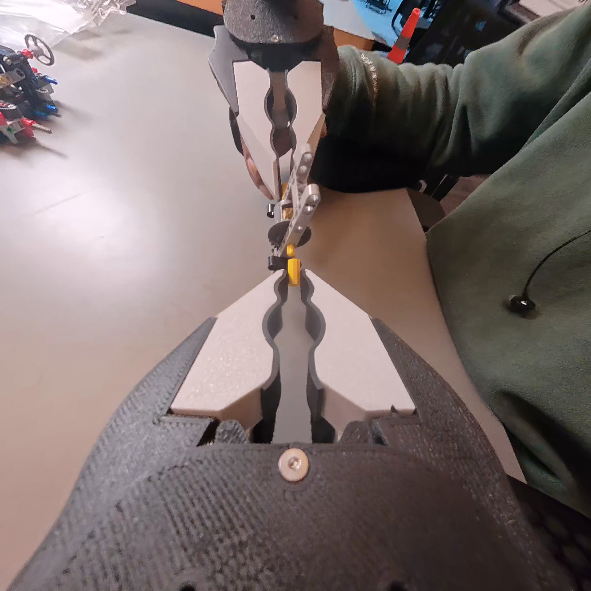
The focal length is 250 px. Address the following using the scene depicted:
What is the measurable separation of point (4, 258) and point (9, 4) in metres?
0.37

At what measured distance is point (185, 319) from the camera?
0.616 feet

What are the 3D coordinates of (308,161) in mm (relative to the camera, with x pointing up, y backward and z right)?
(77, -142, 8)

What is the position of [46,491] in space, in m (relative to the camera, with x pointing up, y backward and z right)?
(-0.099, -0.126, -0.127)

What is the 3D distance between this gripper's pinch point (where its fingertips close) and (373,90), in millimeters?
259

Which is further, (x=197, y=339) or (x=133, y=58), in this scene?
(x=133, y=58)

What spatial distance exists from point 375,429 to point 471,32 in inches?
70.03

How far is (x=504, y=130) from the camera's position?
11.00 inches

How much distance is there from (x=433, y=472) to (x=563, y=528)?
0.21 m

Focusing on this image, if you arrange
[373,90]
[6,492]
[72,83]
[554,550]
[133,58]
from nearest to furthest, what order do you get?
[6,492], [554,550], [373,90], [72,83], [133,58]

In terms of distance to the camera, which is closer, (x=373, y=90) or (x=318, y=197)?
(x=318, y=197)

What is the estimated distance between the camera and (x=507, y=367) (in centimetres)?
18.5

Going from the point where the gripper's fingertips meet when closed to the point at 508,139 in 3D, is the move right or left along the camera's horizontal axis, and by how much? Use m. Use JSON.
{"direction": "right", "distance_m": 0.245}

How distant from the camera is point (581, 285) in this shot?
0.16 m

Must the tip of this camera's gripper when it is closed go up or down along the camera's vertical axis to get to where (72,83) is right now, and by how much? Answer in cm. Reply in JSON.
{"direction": "up", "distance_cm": 24.4}

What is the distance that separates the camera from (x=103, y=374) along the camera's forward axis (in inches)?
6.20

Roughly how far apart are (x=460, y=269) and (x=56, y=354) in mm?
325

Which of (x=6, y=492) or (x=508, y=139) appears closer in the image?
(x=6, y=492)

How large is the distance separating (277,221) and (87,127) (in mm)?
271

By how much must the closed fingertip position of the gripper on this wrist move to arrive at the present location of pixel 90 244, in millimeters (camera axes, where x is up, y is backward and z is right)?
(26, -48, -166)

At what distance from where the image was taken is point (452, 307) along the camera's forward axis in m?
0.23

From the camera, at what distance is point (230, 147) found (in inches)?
12.24

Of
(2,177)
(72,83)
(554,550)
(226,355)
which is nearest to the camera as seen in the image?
(226,355)

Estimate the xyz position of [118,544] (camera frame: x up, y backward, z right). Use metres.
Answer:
(-0.040, -0.040, -0.029)

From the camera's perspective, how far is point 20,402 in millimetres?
141

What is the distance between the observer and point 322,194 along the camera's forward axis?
30.7cm

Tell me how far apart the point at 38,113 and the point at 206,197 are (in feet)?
0.62
